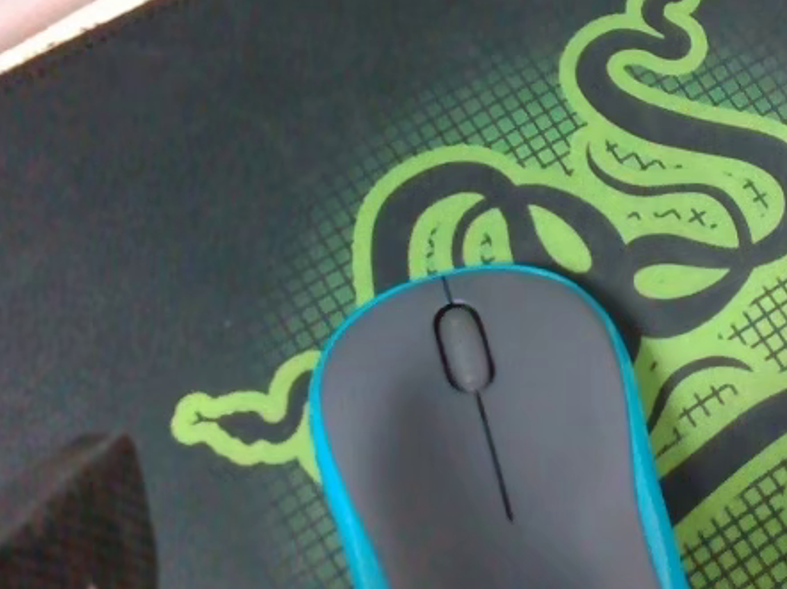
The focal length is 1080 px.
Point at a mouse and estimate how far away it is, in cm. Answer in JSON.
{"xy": [474, 411], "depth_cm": 18.4}
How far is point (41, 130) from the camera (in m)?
0.225
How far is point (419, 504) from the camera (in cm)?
17.7
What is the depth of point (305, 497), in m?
0.206
